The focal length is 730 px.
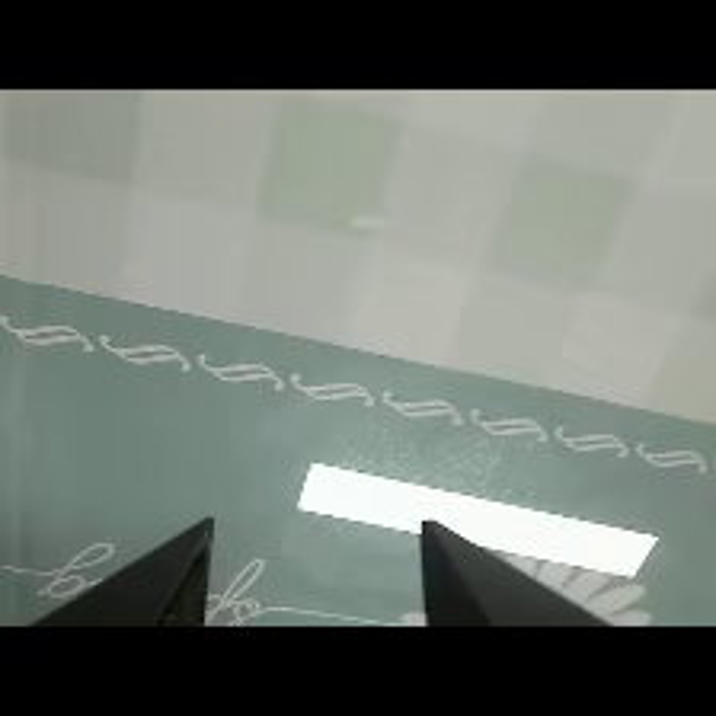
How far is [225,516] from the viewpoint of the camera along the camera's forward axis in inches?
12.42

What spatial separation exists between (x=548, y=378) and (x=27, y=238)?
0.197 m

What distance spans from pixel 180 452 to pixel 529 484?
0.146 metres

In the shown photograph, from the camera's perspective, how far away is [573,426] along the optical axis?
29.5cm

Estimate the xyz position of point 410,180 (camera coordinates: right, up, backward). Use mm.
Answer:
(33, 73, -245)

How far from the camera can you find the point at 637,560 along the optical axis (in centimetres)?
33.1

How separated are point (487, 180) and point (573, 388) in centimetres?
9.1

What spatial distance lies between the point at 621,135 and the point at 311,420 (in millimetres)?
147

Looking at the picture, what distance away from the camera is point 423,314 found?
0.269m

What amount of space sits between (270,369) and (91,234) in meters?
0.080

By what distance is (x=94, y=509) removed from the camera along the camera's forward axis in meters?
0.312

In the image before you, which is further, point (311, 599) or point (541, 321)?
point (311, 599)

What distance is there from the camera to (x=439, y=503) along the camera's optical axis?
1.030 ft

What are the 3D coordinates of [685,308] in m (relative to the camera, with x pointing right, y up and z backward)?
(0.137, 0.033, -0.269)

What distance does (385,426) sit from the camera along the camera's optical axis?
29.4 cm

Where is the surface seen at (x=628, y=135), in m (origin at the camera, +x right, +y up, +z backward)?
(0.103, 0.086, -0.239)

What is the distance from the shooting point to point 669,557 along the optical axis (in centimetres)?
33.0

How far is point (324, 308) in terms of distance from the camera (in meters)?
0.268

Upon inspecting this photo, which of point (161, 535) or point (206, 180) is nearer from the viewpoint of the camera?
point (206, 180)

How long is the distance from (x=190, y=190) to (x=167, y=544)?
12.7 cm
